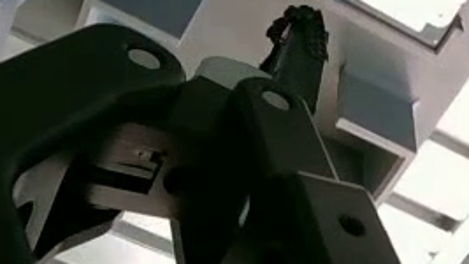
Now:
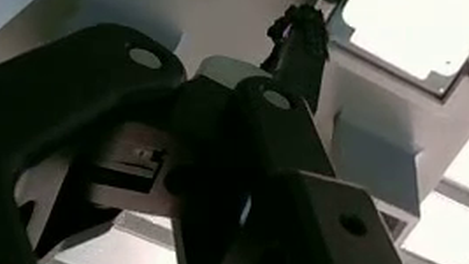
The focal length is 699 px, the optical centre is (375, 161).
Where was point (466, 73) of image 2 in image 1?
[457, 25]
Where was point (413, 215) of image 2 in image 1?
[410, 151]
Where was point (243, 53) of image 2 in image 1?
[258, 9]
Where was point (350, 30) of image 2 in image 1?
out of view
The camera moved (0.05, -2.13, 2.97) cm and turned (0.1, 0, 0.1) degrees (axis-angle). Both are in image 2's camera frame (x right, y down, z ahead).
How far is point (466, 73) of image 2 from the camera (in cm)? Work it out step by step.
In image 1: (457, 25)
Lens distortion: small
Without the rotation = (457, 25) rotated by (-0.1, 0, -0.1) degrees = (457, 26)
Shift in y = 26 - 73 = -47 px
Pixels from centre = 26 - 161 = -135 px
Depth = (focal length * move down - pixels from centre * move ahead) / shift = (699 * (-2.13) - (-135) * 2.97) / (-47) = (-1488.87 - (-400.95)) / (-47) = -1087.92 / (-47) = 23.1 cm
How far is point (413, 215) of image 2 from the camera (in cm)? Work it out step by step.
In image 1: (410, 151)
Lens distortion: small
Without the rotation = (410, 151) rotated by (-0.1, 0, -0.1) degrees = (410, 152)
Shift in y = 152 - 215 = -63 px
Pixels from centre = 152 - 161 = -9 px
Depth = (focal length * move down - pixels from centre * move ahead) / shift = (699 * (-2.13) - (-9) * 2.97) / (-63) = (-1488.87 - (-26.73)) / (-63) = -1462.14 / (-63) = 23.2 cm
